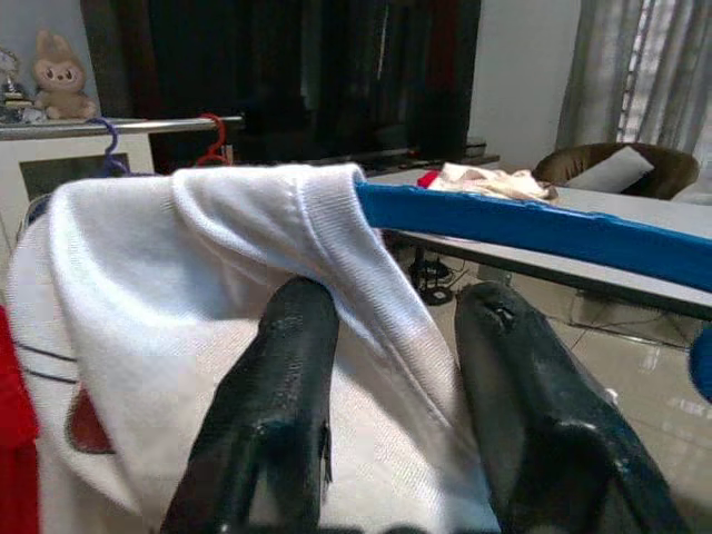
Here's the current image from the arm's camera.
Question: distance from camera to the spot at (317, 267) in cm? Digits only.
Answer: 9.0

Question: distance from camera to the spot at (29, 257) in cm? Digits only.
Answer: 12.0

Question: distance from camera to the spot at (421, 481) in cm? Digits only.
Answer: 9.0

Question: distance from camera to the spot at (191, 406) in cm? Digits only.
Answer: 10.2

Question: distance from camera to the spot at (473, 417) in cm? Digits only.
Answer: 8.3

